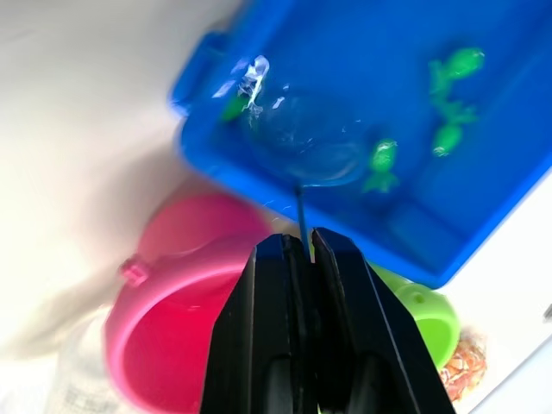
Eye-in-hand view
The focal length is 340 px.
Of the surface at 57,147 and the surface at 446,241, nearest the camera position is the surface at 57,147.
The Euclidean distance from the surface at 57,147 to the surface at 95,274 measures 87 mm.
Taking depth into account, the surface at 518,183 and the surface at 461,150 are 45 mm apart.
